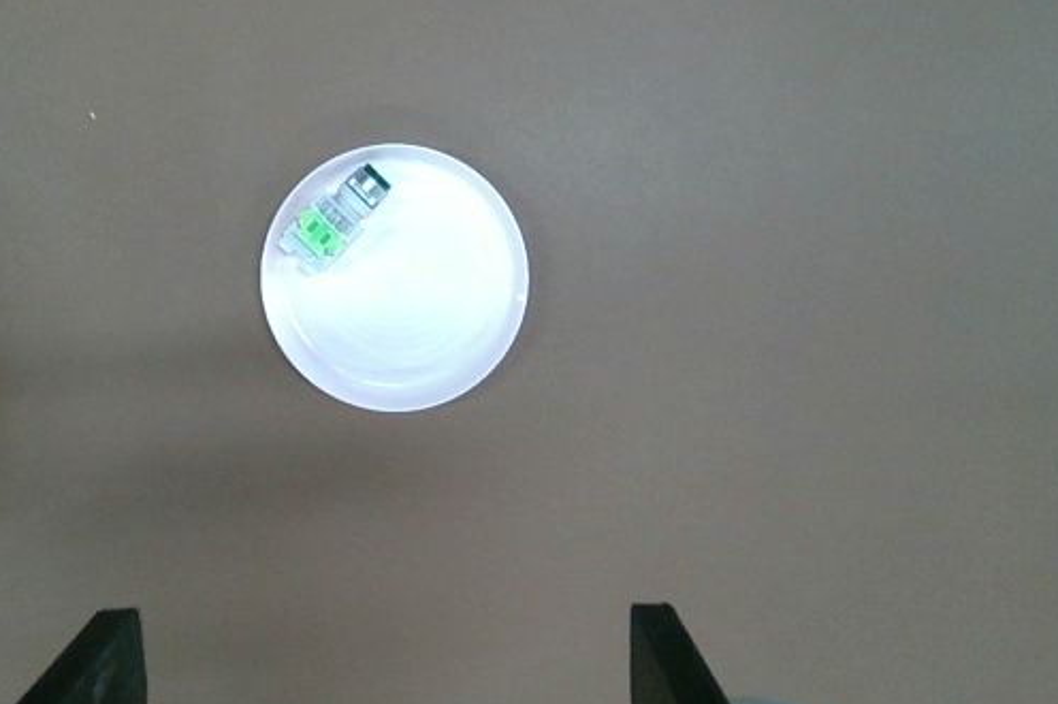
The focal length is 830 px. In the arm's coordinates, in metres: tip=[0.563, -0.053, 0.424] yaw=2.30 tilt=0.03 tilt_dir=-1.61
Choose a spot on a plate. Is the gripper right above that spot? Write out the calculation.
Plate: pixel (402, 327)
Where the gripper would land: (434, 348)
Error right in the image ~ -0.022 m
Error up in the image ~ 0.016 m
Image right, in the arm's axes = (cos(yaw), sin(yaw)) = (cos(2.30), sin(2.30)) = (-0.666, 0.746)
Image up, in the arm's axes = (-sin(yaw), cos(yaw)) = (-0.746, -0.666)
Move = error right * image right + error up * image up = -0.022 * (-0.666, 0.746) + 0.016 * (-0.746, -0.666) = (0.003, -0.027) m
Target = tip + move = (0.563, -0.053) + (0.003, -0.027) = (0.566, -0.080) m
Length of the move = sqrt(0.003**2 + (-0.027)**2) = 0.027 m
Lined up (within 0.02 m)? 0.027 >= 0.02, so no
